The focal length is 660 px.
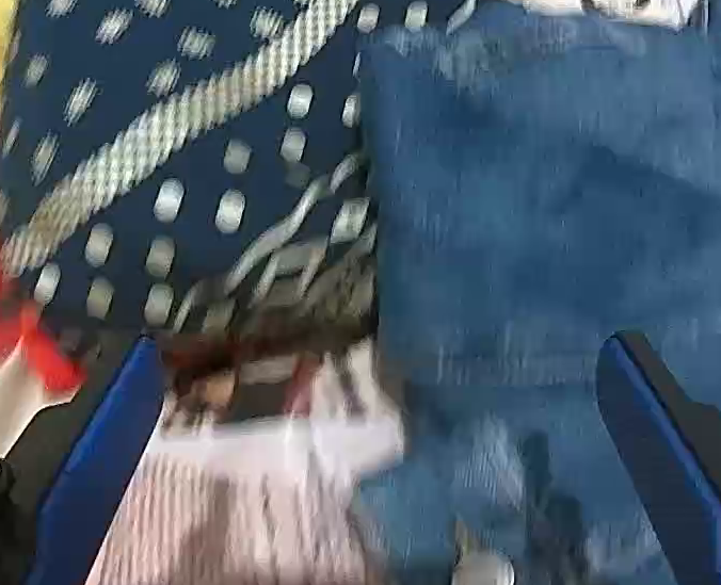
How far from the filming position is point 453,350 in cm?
18.5

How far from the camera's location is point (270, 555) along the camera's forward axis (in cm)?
21.9

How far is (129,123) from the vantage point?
0.198 m

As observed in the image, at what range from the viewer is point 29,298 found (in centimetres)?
20.4

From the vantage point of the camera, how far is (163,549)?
224 millimetres

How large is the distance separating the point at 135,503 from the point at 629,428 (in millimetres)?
197

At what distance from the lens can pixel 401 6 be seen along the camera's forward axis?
0.225m

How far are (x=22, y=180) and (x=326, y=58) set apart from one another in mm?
119

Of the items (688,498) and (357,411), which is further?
(357,411)

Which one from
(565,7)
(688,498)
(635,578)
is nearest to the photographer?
(688,498)

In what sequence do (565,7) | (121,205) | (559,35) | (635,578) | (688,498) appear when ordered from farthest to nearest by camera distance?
1. (565,7)
2. (559,35)
3. (121,205)
4. (635,578)
5. (688,498)

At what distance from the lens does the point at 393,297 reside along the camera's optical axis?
0.191 meters

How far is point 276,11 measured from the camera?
0.761 ft

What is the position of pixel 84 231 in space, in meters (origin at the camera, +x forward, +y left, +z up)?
(0.195, 0.087, 0.017)

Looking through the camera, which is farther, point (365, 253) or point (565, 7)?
point (565, 7)

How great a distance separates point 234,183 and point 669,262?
0.152 m

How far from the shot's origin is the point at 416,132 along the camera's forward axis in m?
0.191

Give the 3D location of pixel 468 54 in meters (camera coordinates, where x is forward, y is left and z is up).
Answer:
(0.204, -0.036, 0.078)

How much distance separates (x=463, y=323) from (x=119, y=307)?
0.349ft

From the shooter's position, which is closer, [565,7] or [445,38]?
[445,38]

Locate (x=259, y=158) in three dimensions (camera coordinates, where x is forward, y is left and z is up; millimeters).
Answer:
(208, 33, 43)

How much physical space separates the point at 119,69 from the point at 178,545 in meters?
0.171
